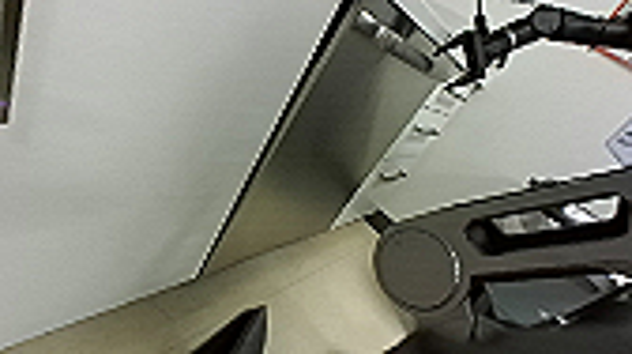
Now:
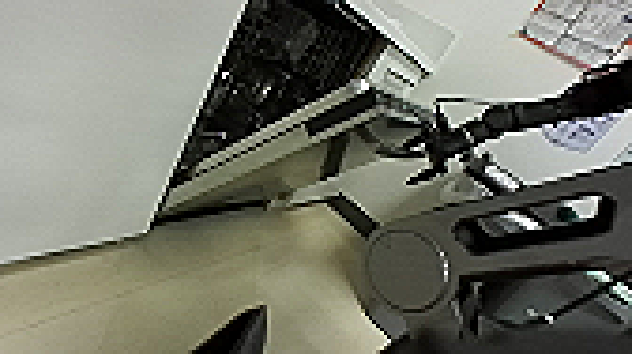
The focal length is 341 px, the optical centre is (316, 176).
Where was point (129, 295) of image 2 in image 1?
hidden
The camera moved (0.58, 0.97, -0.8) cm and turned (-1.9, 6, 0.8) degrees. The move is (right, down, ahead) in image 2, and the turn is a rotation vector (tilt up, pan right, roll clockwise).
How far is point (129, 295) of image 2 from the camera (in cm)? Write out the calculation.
Match in image 1: hidden, so can't triangulate
Depth by eye ≈ 91.5 cm
